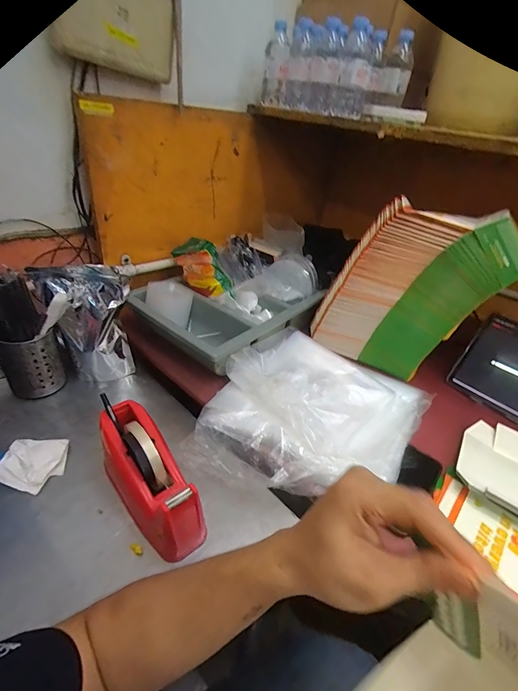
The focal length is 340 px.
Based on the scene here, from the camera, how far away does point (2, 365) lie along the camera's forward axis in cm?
63.7

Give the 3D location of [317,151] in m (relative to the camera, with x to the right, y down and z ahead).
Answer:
(0.153, -0.511, 0.896)

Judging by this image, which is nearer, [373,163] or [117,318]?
[117,318]

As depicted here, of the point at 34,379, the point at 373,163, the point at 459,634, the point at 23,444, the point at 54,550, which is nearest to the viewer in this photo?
the point at 459,634

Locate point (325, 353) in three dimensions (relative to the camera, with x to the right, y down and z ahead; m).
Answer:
(0.139, 0.016, 0.708)

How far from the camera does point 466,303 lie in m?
0.60

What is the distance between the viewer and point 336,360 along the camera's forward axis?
692 millimetres

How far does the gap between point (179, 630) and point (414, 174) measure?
43.97 inches

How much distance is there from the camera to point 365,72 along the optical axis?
65.1 cm

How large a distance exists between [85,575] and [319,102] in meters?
0.93

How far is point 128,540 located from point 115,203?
0.58 m

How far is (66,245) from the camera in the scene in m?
0.66

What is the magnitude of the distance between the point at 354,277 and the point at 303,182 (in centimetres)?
42.1

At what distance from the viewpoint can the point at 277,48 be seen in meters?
0.70

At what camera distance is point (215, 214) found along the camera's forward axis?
846 mm

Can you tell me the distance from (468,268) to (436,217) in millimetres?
100

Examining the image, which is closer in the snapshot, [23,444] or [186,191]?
[23,444]

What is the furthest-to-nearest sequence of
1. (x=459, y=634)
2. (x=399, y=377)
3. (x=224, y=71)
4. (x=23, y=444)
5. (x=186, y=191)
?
1. (x=224, y=71)
2. (x=186, y=191)
3. (x=399, y=377)
4. (x=23, y=444)
5. (x=459, y=634)

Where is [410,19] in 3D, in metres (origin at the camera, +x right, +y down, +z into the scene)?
(0.314, -0.678, 0.708)

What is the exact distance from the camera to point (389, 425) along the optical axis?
1.854 feet

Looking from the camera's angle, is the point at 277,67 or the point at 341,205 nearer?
the point at 277,67

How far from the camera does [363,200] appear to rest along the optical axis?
1.04 m

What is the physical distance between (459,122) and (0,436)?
104.5 centimetres
